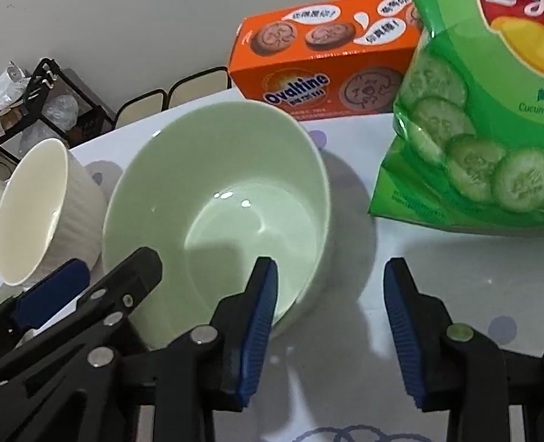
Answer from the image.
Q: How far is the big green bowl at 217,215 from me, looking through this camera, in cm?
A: ~20.5 centimetres
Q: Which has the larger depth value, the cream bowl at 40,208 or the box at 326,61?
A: The cream bowl
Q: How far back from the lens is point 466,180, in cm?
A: ~11.8 centimetres
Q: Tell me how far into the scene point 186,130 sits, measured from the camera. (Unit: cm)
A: ~16.9 centimetres
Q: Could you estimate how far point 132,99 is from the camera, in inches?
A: ~40.0 inches
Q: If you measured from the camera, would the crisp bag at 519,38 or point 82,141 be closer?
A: The crisp bag at 519,38
